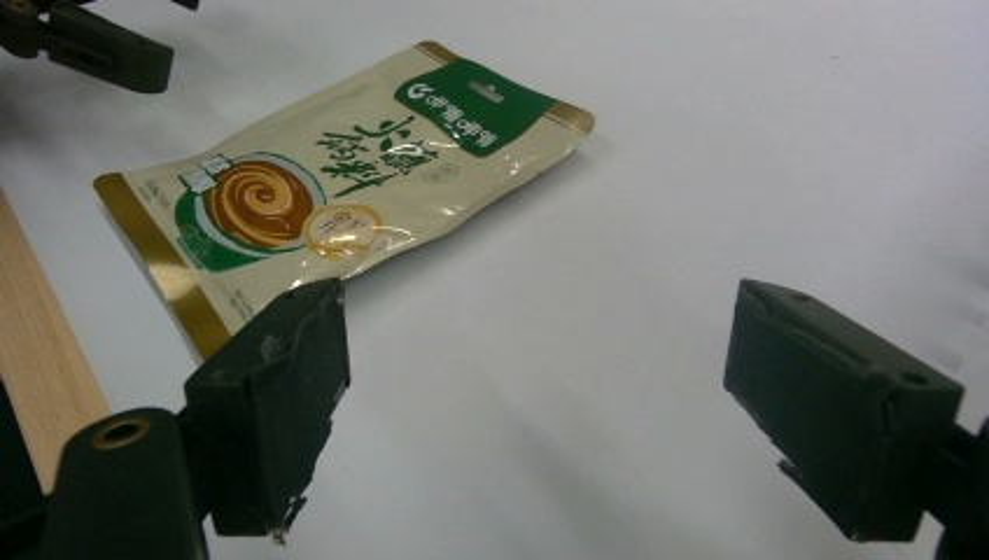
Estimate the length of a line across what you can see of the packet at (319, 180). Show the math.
Physical span ≈ 18.0 cm
Edge pixels: (150, 268), (510, 81)
Span in pixels = √((510 − 150)² + (268 − 81)²) = 406 px
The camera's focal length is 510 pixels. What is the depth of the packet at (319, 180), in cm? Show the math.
Distance = focal length × physical span / span in pixels = 510 × 18.0 / 406 = 22.6 cm
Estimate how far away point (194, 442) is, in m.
0.065
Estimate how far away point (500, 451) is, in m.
0.160
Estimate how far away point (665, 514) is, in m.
0.149
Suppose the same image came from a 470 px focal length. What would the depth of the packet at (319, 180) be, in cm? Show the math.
Distance = focal length × physical span / span in pixels = 470 × 18.0 / 406 = 20.8 cm
